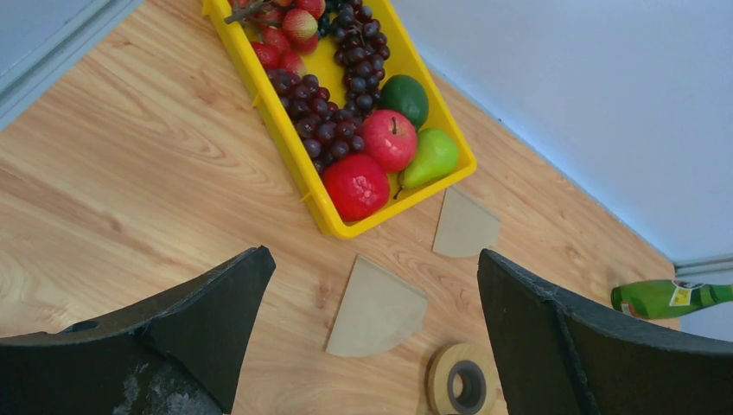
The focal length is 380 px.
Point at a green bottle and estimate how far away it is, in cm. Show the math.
Pixel: (663, 298)
Edges: (672, 280), (672, 317)
Apparent size = 317 - 280 = 37 px
Real size ≈ 6.2 cm
Depth = focal length × real size / apparent size = 380 × 6.2 / 37 = 63.7 cm
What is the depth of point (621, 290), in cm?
68.6
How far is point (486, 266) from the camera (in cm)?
13.9
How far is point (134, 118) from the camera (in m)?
0.371
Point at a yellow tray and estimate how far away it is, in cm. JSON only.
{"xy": [405, 64], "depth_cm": 52.7}
